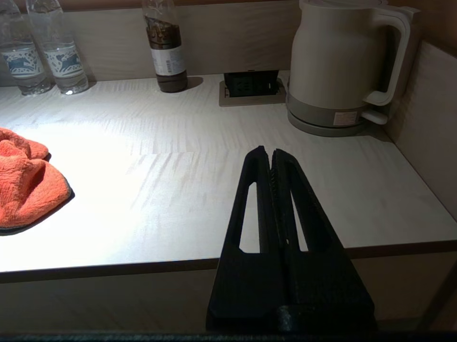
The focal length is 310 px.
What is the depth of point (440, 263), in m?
0.354
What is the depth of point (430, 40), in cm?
37.9
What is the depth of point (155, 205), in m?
0.388
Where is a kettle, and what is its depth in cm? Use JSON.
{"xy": [339, 49], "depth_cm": 41.7}
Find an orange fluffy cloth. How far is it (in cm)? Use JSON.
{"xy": [24, 188], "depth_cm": 36.7}
